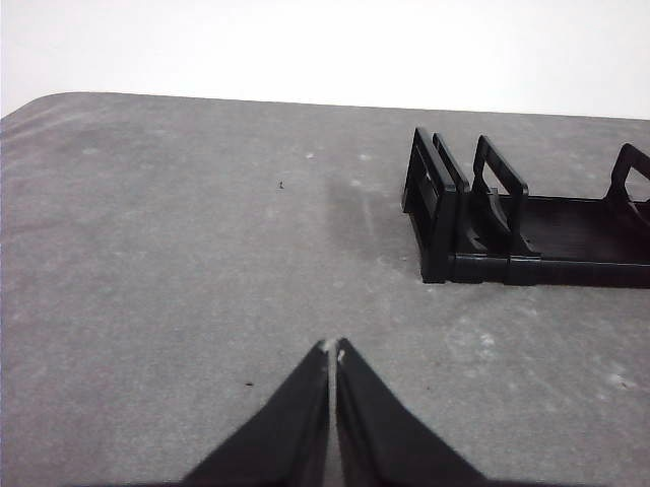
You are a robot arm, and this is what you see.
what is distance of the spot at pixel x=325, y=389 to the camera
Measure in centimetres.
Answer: It's roughly 10.1 cm from the lens.
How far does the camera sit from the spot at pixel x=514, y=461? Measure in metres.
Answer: Approximately 0.227 m.
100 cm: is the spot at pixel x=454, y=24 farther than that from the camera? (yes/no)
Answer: no
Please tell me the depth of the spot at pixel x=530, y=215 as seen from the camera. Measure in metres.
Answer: Close to 0.425 m.
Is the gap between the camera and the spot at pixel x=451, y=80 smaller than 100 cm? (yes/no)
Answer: yes
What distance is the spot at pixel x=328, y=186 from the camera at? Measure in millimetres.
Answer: Around 470 mm.
